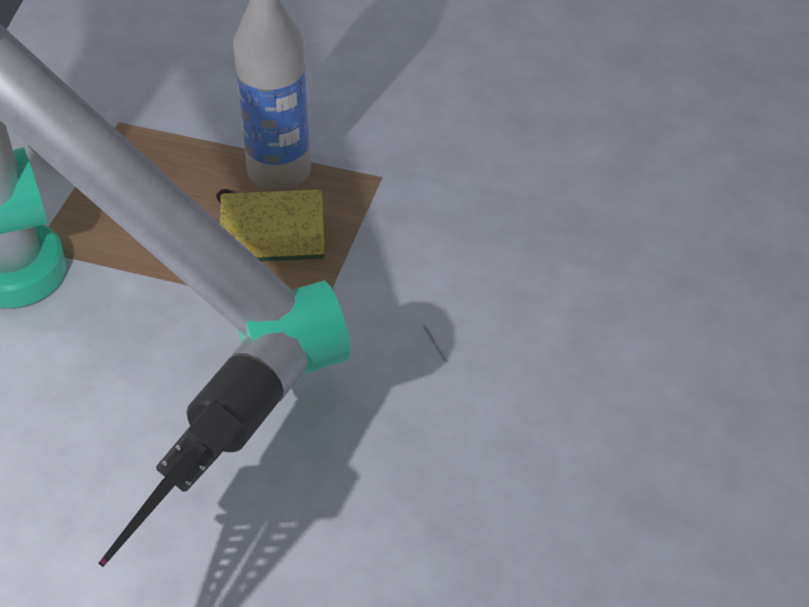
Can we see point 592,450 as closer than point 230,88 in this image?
Yes

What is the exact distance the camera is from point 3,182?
131.2cm

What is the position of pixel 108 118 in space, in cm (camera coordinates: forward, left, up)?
(163.7, 36.6, 22.9)

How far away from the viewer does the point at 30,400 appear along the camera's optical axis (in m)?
1.346

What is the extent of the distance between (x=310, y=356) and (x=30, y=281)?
35.6cm

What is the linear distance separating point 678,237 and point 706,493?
346 mm

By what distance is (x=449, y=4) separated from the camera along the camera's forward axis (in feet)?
5.898

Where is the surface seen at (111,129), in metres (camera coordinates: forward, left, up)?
(1.171, 0.260, 0.154)

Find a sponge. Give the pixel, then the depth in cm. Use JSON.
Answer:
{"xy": [276, 223], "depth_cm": 146.1}

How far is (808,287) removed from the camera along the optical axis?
4.777 ft

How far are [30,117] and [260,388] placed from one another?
0.309m

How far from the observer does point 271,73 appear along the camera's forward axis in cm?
142.3

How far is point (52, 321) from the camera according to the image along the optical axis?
141.7 cm

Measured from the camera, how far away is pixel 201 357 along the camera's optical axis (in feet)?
4.543

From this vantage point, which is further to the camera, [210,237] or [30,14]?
[30,14]

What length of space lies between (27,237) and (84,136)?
28.8 cm

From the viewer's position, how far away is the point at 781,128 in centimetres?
163.2

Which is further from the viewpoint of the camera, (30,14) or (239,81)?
(30,14)
